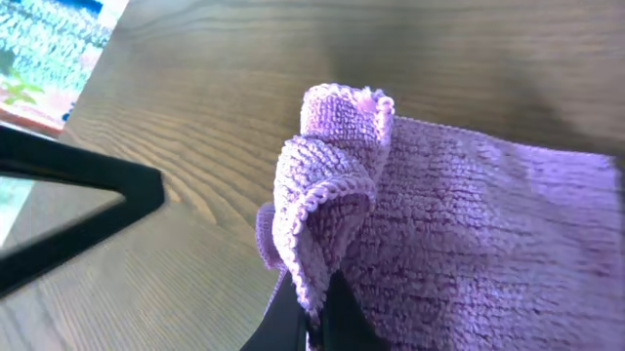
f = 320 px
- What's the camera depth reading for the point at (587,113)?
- roughly 14.5 cm
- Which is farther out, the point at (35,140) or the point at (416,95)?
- the point at (416,95)
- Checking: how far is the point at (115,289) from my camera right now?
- roughly 30.9 cm
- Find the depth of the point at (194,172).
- roughly 30.0 cm
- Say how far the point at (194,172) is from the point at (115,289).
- roughly 14.1 cm
